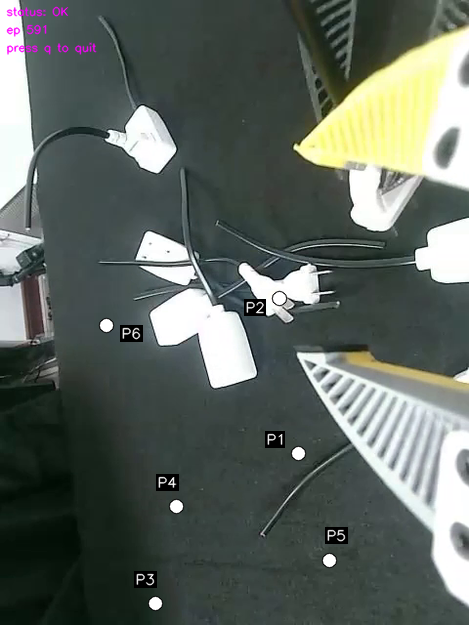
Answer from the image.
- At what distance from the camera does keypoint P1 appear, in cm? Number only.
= 28.7
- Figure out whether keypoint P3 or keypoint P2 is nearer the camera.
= keypoint P2
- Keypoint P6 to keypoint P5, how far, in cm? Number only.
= 25.9
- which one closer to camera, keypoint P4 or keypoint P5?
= keypoint P5
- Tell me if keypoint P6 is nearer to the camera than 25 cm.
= no
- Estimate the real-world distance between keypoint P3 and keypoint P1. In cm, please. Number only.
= 18.8
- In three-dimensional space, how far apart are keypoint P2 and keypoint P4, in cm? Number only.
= 18.7
